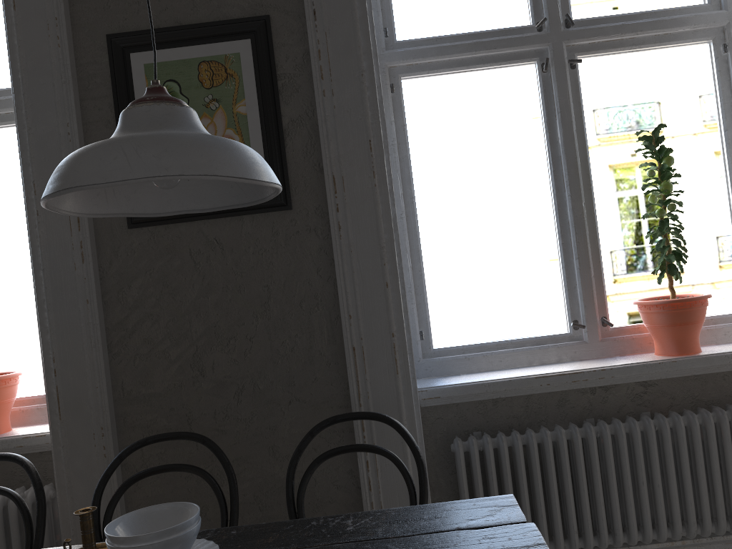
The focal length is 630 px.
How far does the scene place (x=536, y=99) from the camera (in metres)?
5.96

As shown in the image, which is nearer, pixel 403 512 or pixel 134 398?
pixel 403 512

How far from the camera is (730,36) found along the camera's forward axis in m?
2.36

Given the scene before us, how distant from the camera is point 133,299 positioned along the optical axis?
1997 millimetres

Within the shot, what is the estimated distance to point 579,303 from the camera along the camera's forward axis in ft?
7.78

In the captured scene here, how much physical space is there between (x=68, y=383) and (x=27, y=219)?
1.74 ft

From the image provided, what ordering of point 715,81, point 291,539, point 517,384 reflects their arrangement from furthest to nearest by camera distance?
point 715,81
point 517,384
point 291,539

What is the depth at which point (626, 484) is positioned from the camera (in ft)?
6.86

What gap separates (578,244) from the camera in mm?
2356

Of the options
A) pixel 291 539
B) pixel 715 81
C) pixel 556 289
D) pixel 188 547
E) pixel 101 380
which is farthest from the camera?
pixel 556 289

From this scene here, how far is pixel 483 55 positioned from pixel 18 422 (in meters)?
2.22

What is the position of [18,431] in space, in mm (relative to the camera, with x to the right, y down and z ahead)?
(-1330, 556, 2245)

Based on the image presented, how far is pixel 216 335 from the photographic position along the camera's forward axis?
1995 millimetres

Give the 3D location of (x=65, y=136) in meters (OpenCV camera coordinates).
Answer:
(-1.02, -0.43, 1.98)

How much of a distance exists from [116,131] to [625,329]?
1945 mm

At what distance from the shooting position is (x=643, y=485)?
2.09 meters

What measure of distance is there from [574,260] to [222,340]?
1299 mm

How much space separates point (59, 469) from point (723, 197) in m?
5.89

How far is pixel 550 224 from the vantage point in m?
5.95

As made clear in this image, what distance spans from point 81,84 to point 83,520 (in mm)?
1326

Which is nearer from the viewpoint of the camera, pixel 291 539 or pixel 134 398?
pixel 291 539

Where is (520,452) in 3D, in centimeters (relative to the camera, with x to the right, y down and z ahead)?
(42, 59, 209)
